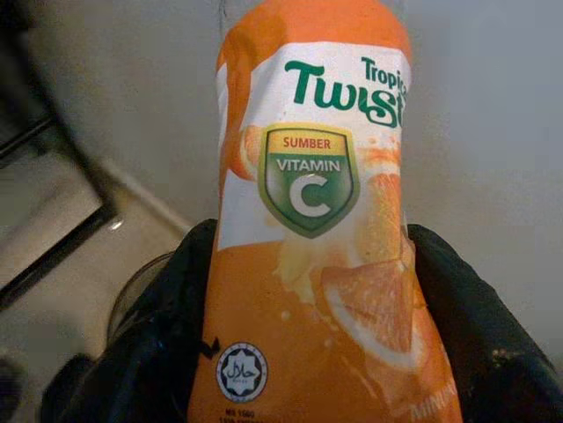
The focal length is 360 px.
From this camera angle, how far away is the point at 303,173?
0.230 feet

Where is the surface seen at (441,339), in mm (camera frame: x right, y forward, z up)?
(32, 70, -25)

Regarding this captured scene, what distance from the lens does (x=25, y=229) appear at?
79.3cm

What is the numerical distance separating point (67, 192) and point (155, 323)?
2.953 feet

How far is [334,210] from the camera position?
6.8 cm

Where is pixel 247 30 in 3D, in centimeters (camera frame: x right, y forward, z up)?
(-0.7, 8.3, 4.1)

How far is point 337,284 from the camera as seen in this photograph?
0.212 feet

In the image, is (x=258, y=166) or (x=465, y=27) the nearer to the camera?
(x=258, y=166)

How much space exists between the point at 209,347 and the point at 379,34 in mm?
74

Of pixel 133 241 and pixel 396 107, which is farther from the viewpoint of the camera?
pixel 133 241

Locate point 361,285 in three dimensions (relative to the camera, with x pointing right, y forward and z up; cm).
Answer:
(1.5, 6.5, -1.4)

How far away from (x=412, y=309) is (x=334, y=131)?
37 mm

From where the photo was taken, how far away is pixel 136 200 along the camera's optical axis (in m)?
0.814

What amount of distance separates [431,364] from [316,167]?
0.137ft

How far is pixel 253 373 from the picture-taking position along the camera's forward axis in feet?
0.200

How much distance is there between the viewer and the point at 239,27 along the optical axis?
0.084 metres

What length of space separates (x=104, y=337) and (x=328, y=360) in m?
0.787

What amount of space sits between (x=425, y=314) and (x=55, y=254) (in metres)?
0.894

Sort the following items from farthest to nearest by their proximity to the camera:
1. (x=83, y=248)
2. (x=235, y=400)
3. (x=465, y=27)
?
(x=83, y=248), (x=465, y=27), (x=235, y=400)

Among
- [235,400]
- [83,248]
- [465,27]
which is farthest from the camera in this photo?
[83,248]

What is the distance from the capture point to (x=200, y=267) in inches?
2.92

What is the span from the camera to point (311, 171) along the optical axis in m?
0.070
